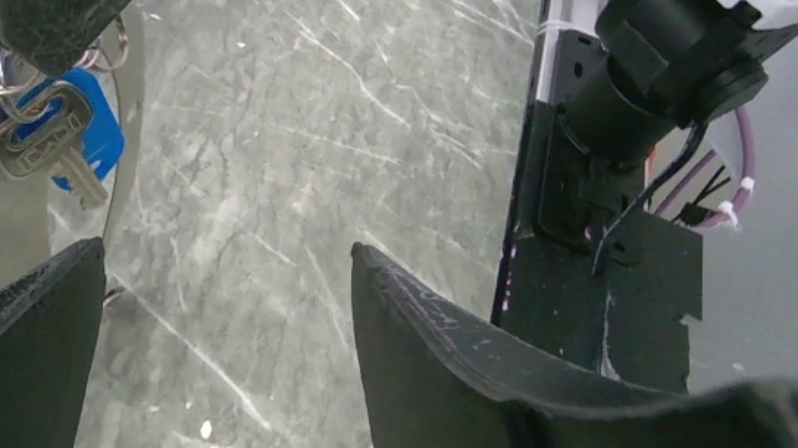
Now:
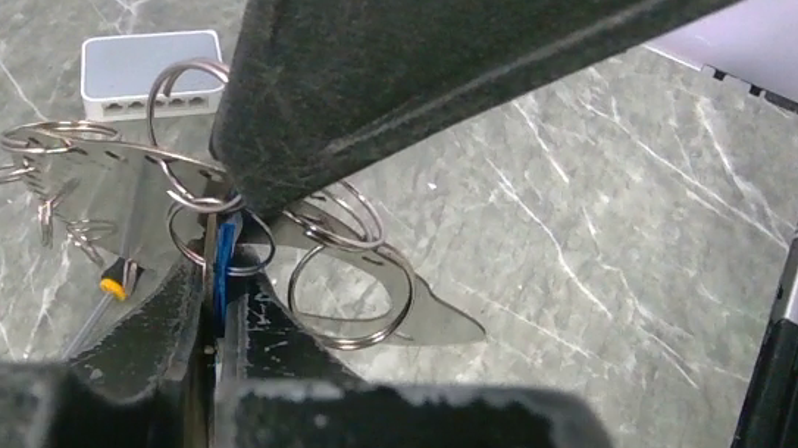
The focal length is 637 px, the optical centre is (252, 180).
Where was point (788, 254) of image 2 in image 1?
[534, 49]
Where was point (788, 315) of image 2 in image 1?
[538, 96]
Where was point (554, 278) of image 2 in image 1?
[360, 104]
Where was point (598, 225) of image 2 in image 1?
[389, 53]
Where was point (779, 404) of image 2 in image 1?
[538, 165]
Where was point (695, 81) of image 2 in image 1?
out of view
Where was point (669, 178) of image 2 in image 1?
[440, 2]
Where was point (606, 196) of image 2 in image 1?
[391, 26]
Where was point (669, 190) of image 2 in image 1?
[441, 12]
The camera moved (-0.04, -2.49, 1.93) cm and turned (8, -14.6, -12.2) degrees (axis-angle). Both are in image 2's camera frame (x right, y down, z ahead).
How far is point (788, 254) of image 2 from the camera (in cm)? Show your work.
Same point in image 1: (534, 49)
Lens distortion: too large to triangulate
Depth ≈ 41.9 cm
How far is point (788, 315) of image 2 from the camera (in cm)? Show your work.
Same point in image 1: (538, 96)
Lens distortion: too large to triangulate
Depth ≈ 38.4 cm
